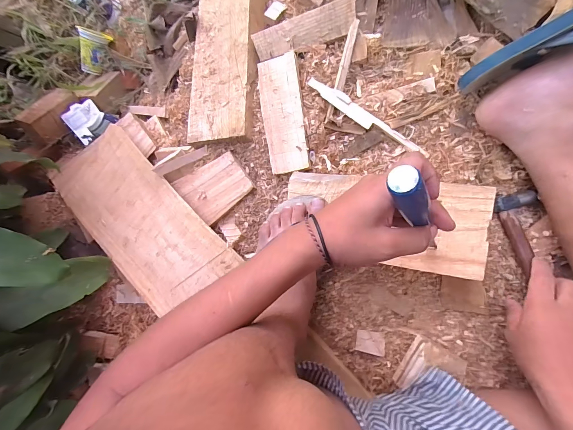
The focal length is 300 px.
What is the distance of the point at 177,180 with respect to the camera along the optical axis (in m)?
0.553

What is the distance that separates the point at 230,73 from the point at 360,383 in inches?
21.20

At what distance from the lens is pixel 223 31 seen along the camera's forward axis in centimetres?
56.4

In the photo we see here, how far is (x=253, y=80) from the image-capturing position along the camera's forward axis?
1.738ft

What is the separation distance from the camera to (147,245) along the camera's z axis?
538mm

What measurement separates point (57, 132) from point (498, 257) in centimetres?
91.9

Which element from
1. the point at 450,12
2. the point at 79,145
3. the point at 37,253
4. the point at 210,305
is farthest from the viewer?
the point at 79,145

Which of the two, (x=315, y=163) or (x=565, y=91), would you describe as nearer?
(x=565, y=91)

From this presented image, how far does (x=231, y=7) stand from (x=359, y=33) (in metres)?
0.247

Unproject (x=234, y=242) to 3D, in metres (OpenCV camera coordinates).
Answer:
(-0.089, 0.047, 0.517)

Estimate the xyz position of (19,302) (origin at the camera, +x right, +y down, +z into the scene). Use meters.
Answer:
(-0.396, 0.131, 0.450)

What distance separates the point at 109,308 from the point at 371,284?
537mm

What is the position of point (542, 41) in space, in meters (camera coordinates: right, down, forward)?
(0.282, -0.191, 0.333)

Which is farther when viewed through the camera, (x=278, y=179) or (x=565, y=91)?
(x=278, y=179)

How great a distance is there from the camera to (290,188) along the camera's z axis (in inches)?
18.21

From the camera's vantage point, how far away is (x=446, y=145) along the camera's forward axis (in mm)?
440

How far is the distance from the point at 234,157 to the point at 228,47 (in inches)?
8.05

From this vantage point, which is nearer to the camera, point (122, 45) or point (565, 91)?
point (565, 91)

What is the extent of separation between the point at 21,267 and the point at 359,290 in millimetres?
463

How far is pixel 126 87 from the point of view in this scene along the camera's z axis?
78.3 centimetres

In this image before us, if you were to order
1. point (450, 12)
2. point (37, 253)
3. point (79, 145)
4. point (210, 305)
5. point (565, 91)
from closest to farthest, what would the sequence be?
point (210, 305) < point (565, 91) < point (37, 253) < point (450, 12) < point (79, 145)

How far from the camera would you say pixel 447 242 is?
14.84 inches

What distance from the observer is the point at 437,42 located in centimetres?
47.3
